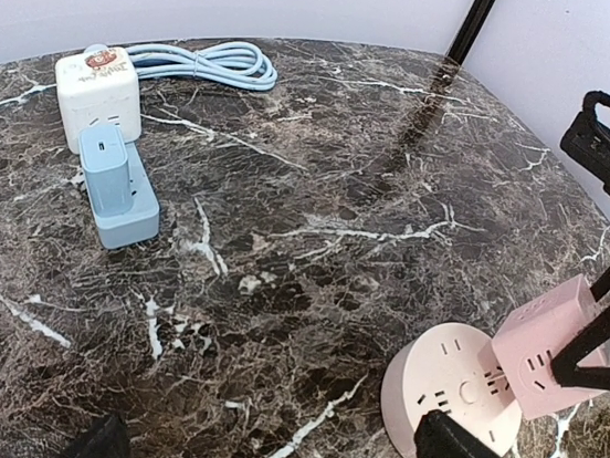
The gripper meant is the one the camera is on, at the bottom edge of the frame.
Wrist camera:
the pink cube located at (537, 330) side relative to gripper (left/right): right
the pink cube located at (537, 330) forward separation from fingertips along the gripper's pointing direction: 7 cm
